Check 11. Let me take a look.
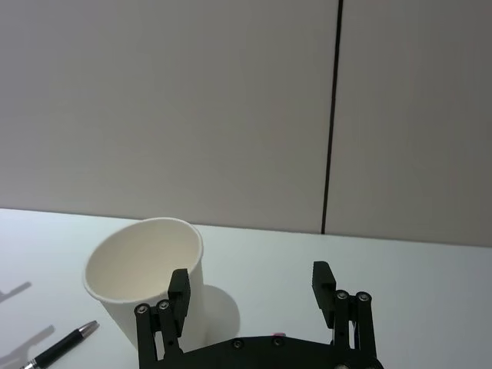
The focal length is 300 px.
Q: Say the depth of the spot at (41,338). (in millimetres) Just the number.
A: 317
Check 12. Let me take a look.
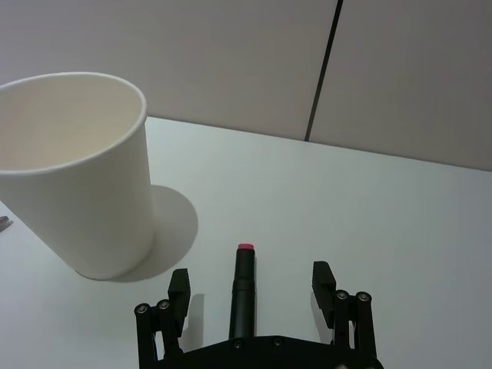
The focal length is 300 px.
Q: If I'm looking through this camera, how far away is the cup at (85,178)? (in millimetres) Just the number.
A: 150
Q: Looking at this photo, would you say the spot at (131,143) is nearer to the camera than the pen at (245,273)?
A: yes
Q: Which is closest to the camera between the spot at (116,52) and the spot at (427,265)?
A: spot at (427,265)
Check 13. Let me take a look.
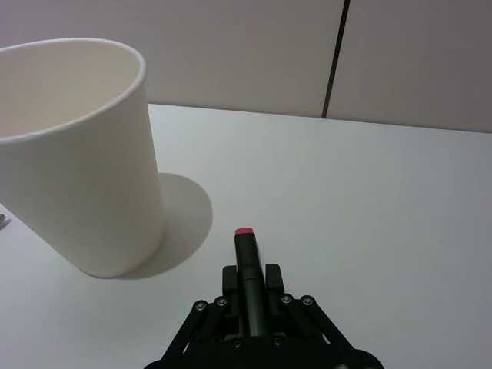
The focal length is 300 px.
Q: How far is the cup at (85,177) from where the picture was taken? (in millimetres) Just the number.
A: 136
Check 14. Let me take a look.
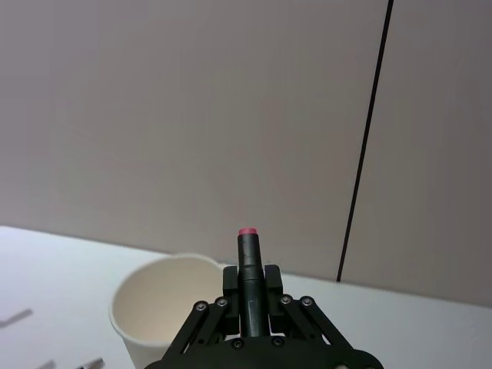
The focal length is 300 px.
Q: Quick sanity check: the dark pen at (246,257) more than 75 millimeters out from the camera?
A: yes
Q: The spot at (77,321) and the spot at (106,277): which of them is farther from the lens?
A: spot at (106,277)
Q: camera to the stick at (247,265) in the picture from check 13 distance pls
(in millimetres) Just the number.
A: 160
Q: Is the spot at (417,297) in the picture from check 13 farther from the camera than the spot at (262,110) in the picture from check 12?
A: no
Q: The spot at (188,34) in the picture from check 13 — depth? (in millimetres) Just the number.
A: 281
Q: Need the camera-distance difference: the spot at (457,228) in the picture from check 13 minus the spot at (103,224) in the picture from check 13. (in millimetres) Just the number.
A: 50
